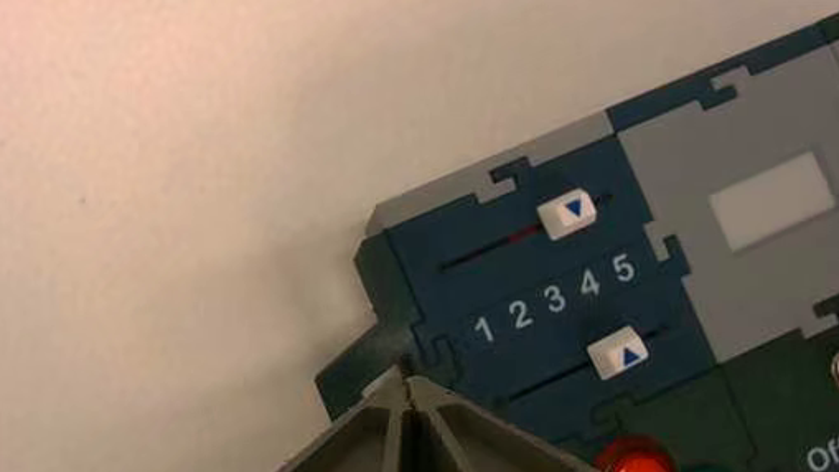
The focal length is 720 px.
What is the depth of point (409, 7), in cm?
37.0
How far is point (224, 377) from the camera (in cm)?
35.2
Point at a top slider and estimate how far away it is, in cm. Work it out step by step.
Pixel: (569, 212)
Endpoints: (543, 224), (593, 202)
Size in pixels = sqrt((593 - 543)^2 + (224 - 202)^2) = 55 px
Actual size: about 2.0 cm
Depth = focal length * actual size / size in pixels = 720 * 2.0 / 55 = 26.2 cm
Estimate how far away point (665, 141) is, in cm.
28.2
